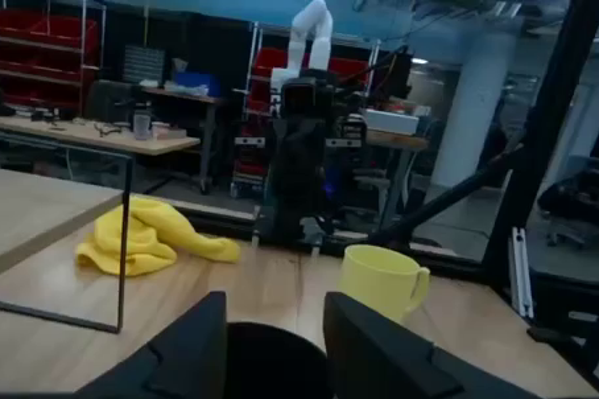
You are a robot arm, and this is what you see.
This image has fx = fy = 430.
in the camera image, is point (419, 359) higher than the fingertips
No.
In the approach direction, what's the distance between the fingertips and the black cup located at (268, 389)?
97 mm.
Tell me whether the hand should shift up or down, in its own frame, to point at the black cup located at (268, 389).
Down.
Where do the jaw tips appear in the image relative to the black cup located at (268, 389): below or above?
Above.
